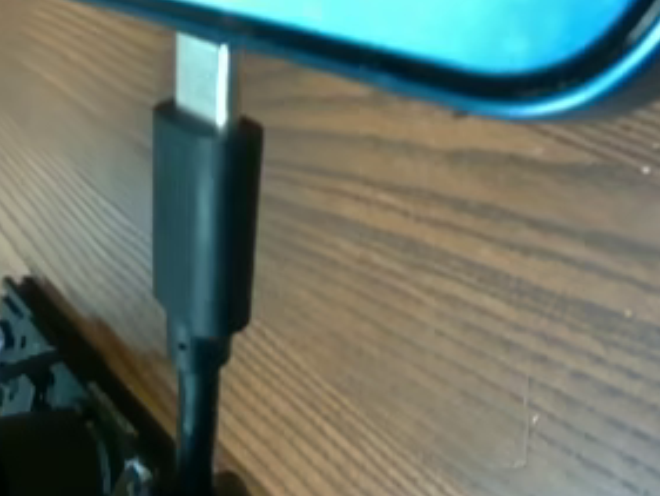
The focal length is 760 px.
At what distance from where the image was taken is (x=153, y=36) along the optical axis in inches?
15.27

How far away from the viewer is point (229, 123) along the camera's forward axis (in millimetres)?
78

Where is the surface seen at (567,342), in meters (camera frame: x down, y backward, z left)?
(0.029, -0.248, -0.071)

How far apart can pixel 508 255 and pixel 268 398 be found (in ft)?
0.418

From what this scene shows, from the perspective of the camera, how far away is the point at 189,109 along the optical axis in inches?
3.15

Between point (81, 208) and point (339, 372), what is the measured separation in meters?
0.213

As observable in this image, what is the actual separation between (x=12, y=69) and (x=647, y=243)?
0.423 meters

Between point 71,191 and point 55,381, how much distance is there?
116 mm

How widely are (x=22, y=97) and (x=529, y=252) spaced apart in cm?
37.2

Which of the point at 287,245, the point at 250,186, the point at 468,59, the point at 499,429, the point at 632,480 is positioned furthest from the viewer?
the point at 287,245

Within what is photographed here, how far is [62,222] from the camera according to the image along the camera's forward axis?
17.83 inches

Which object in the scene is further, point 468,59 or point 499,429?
point 499,429

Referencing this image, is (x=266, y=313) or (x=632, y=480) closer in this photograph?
(x=632, y=480)

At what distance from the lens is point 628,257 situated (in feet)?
0.778

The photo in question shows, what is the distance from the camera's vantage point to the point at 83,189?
43.6 centimetres

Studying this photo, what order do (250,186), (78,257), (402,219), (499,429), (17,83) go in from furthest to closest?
(17,83)
(78,257)
(402,219)
(499,429)
(250,186)

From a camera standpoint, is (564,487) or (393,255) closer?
(564,487)

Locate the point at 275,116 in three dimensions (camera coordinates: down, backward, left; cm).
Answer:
(-5.7, -33.0, 2.4)

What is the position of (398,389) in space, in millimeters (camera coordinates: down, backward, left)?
(52, -290, -24)

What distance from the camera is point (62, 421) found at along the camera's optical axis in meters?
0.356

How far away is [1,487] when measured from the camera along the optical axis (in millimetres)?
317

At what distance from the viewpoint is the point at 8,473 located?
1.055ft

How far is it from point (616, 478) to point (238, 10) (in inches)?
8.67
